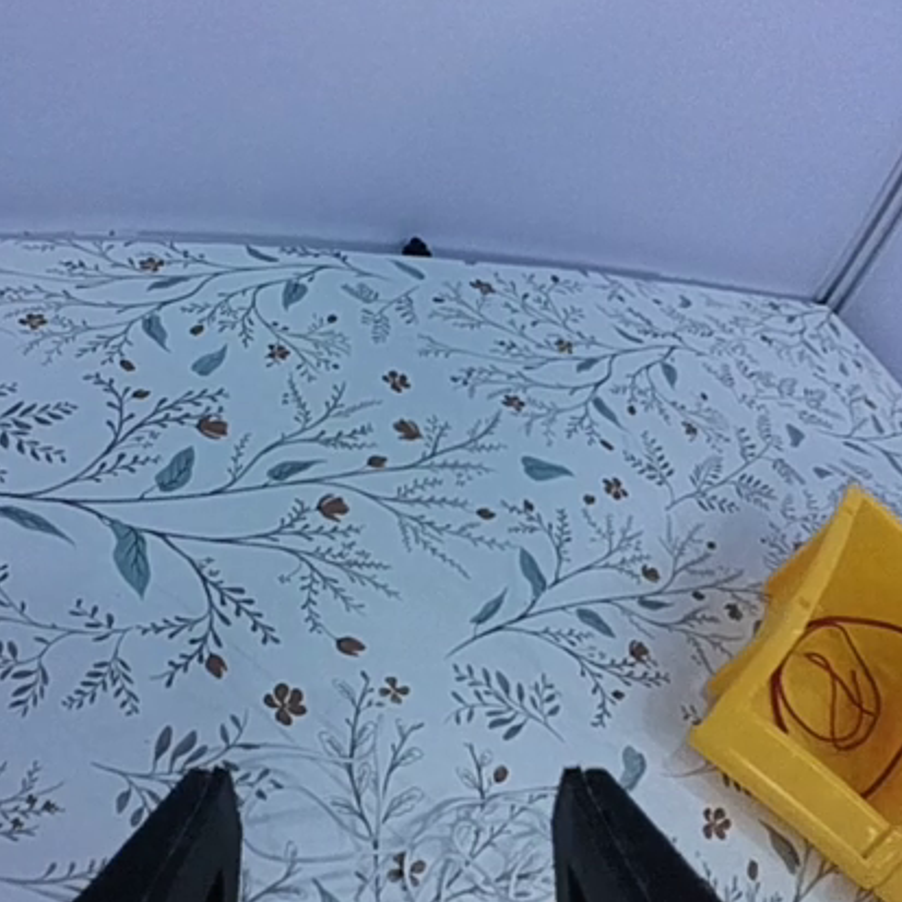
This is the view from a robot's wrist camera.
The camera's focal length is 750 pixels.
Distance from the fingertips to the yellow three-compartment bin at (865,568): thirty-seven centimetres.
